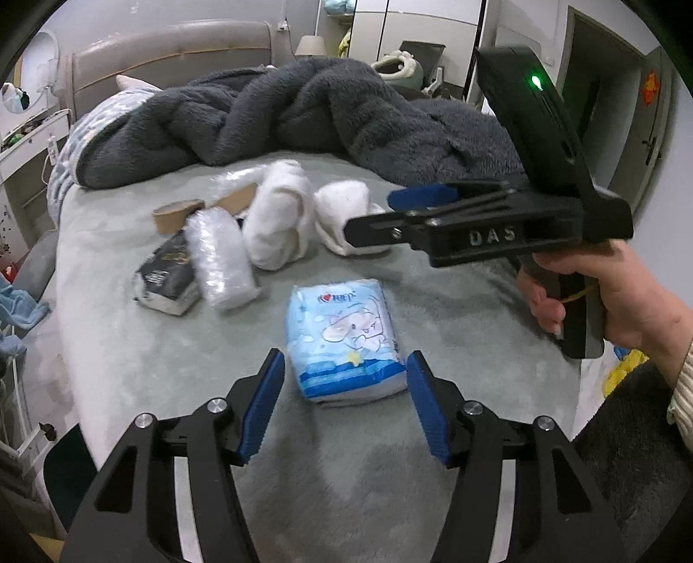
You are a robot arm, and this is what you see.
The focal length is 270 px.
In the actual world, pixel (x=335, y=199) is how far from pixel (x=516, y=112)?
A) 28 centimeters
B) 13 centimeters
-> B
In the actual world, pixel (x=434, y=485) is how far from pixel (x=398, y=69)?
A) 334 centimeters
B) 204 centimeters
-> B
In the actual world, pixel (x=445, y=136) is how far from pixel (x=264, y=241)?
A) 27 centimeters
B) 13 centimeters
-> A
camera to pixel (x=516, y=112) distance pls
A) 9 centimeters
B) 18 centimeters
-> A
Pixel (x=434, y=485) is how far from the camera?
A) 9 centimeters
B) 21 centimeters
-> A
